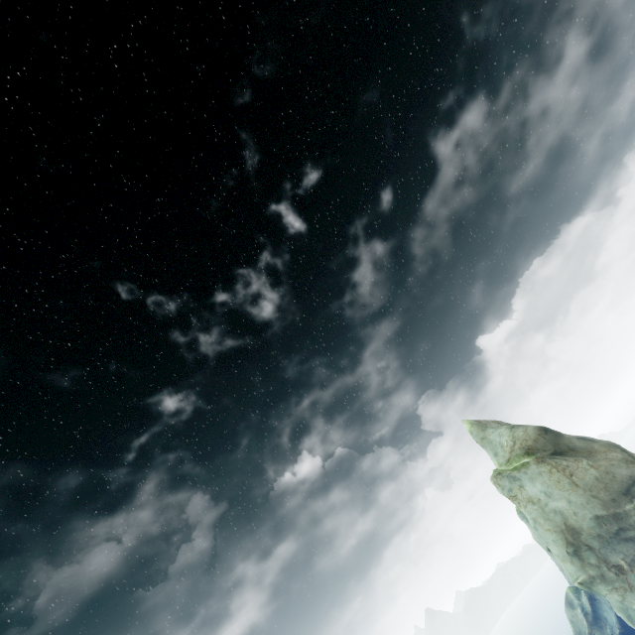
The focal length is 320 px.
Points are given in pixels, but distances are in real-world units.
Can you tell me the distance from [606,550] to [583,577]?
3.18m

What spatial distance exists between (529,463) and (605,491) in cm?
620

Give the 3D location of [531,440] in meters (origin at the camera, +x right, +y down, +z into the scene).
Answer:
(23.99, 13.75, 35.62)

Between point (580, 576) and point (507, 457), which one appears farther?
point (507, 457)

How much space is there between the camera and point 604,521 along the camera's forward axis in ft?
93.6

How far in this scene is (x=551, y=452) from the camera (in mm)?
34281

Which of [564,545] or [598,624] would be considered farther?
[598,624]

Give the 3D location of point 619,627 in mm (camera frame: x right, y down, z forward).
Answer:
(34108, 35004, 35844)

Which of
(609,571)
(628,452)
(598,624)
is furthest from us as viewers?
(598,624)

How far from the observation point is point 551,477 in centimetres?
3234

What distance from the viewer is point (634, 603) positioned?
25.6m

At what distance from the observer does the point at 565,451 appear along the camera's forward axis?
34.1m

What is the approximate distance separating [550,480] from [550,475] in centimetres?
47

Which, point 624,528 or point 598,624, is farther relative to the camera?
point 598,624

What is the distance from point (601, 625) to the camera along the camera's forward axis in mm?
37594

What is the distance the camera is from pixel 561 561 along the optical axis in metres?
30.0

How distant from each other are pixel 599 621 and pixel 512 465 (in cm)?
2319

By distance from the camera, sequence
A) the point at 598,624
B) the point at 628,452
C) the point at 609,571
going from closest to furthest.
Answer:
the point at 609,571 < the point at 628,452 < the point at 598,624

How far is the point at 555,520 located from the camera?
3070 cm

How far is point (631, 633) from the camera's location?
35.6 metres

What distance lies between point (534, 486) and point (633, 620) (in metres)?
11.1

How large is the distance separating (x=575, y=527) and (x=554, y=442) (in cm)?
813

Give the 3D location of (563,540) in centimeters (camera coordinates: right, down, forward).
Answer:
(2302, 2088, 2977)
